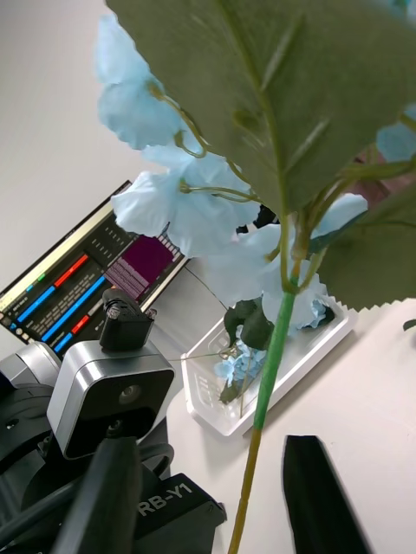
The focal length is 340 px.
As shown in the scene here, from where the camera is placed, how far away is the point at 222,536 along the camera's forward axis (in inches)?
21.51

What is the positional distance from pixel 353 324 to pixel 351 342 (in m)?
0.035

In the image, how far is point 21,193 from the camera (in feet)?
6.311

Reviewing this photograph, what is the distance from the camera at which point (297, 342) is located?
0.740 meters

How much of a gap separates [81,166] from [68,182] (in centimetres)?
12.1

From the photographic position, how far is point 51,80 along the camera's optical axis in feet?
6.467

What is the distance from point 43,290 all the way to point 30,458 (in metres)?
1.837

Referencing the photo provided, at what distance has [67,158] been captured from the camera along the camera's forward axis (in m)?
2.005

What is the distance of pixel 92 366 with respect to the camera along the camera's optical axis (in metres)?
0.126

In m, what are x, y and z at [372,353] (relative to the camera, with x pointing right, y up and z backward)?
(0.288, -0.129, -0.578)

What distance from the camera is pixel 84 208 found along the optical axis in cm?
203.3

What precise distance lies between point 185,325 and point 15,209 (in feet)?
4.342

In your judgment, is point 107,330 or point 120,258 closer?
point 107,330

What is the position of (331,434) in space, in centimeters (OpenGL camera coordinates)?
(19.8, -24.4, -52.5)

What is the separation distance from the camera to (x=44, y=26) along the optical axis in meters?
1.951

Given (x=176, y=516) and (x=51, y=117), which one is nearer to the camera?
(x=176, y=516)

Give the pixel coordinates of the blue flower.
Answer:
(187,203)
